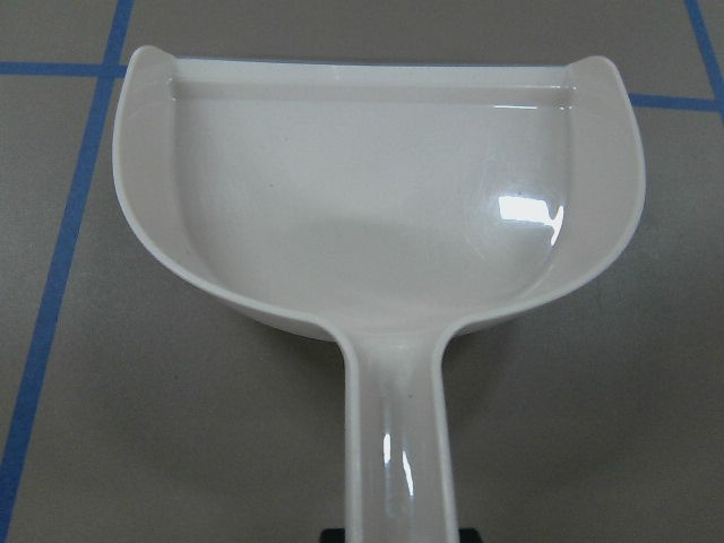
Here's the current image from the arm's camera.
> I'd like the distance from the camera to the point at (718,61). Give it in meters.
0.352 metres
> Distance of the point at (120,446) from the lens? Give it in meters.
0.238 metres
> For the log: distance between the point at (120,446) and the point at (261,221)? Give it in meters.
0.121 metres
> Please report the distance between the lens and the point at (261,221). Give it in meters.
0.253 metres
